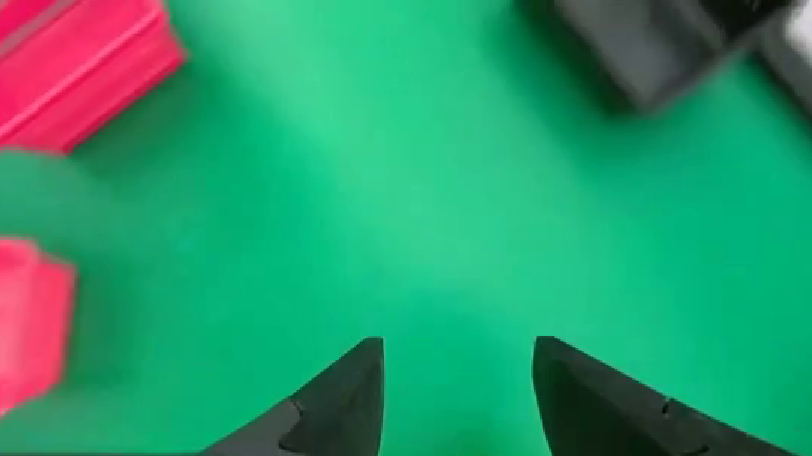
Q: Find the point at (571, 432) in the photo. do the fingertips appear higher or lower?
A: higher
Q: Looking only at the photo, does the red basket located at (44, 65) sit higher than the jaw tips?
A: yes
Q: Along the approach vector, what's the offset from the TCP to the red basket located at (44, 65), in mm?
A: 302
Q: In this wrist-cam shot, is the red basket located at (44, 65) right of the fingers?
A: no
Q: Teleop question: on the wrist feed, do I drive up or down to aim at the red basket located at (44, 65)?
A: up
